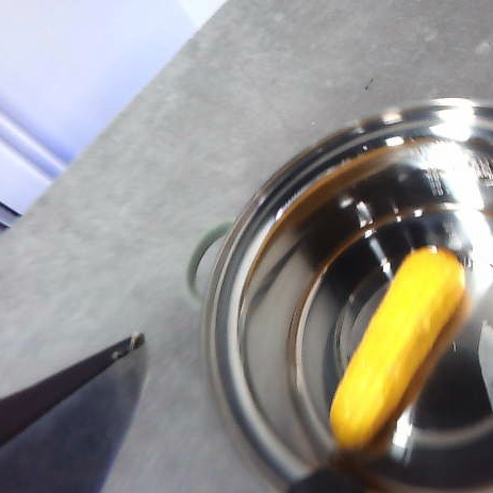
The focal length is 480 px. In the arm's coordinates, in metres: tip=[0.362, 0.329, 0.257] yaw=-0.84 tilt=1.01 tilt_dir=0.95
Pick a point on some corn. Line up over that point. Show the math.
Corn: pixel (424, 295)
Where the gripper would land: (433, 484)
Error right in the image ≈ 0.019 m
Error up in the image ≈ 0.089 m
Image right, in the arm's axes = (cos(yaw), sin(yaw)) = (cos(-0.84), sin(-0.84)) = (0.667, -0.745)
Image up, in the arm's axes = (-sin(yaw), cos(yaw)) = (0.745, 0.667)
Move = error right × image right + error up × image up = 0.019 × (0.667, -0.745) + 0.089 × (0.745, 0.667) = (0.079, 0.045) m
Target = tip + move = (0.362, 0.329) + (0.079, 0.045) = (0.441, 0.374) m
Length of the move = √(0.079² + 0.045²) = 0.091 m
Lined up already (within 0.02 m)? 0.091 ≥ 0.02, so no
